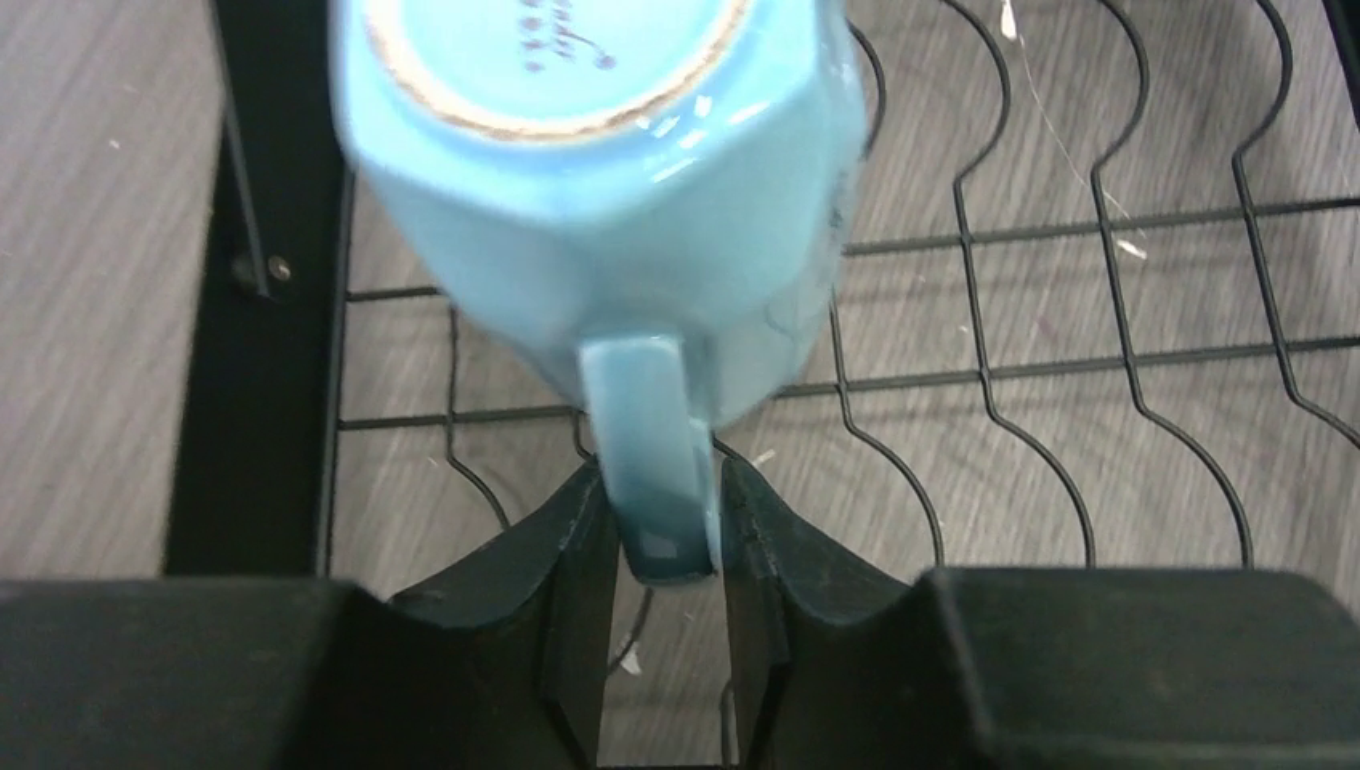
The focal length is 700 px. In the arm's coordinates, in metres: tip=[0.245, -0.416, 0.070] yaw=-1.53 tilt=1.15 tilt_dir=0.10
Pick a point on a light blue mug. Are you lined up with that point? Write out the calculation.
Light blue mug: at (602, 145)
Going straight down, the gripper lands at: (668, 472)
Gap right in the image: about 0.004 m
Gap up in the image: about 0.027 m
Image right, in the arm's axes = (cos(yaw), sin(yaw)) = (cos(-1.53), sin(-1.53)) = (0.041, -0.999)
Image up, in the arm's axes = (-sin(yaw), cos(yaw)) = (0.999, 0.041)
Move = gap right * image right + gap up * image up = 0.004 * (0.041, -0.999) + 0.027 * (0.999, 0.041) = (0.027, -0.003) m
Goal = tip + move = (0.245, -0.416) + (0.027, -0.003) = (0.272, -0.419) m
Length of the move = sqrt(0.027^2 + (-0.003)^2) = 0.027 m
Lined up (within 0.02 m)? 0.027 >= 0.02, so no
